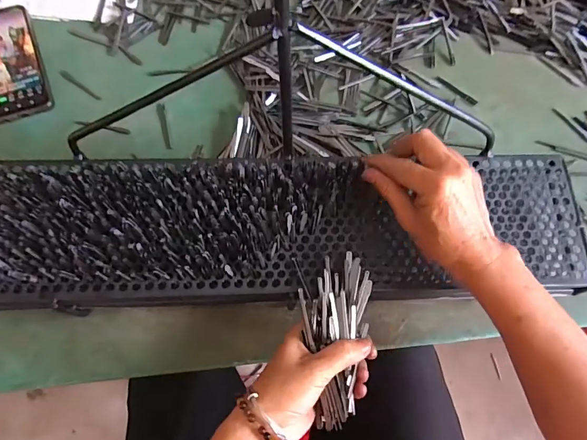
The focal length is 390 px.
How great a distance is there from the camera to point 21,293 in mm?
360

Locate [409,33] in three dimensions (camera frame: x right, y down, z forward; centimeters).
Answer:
(16.1, -25.4, 54.8)

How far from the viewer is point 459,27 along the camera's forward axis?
0.551m

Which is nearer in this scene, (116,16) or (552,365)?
(552,365)

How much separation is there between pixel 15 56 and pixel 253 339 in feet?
1.550

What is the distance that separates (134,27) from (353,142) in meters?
0.339

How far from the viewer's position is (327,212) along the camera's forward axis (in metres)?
0.388

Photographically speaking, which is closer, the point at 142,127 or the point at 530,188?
the point at 530,188

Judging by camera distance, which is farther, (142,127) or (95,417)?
(95,417)

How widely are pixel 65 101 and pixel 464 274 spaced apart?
50.9cm

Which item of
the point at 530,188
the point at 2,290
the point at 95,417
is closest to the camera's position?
the point at 2,290

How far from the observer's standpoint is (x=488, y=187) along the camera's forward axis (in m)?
0.402

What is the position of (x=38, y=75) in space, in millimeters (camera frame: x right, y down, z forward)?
(-322, -180, 522)

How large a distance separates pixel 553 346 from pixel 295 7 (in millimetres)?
525

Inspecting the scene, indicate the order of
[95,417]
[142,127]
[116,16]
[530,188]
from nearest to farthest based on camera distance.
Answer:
[530,188] < [142,127] < [116,16] < [95,417]

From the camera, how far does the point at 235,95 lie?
51.5 cm

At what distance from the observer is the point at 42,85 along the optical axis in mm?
517

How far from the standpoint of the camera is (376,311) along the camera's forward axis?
0.421 meters

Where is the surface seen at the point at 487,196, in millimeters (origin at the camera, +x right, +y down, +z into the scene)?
(204, -23, 399)

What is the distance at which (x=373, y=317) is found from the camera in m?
0.417

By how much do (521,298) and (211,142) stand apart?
1.249ft

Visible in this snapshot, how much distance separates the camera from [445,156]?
31.1 centimetres

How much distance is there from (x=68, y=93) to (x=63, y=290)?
0.280 m
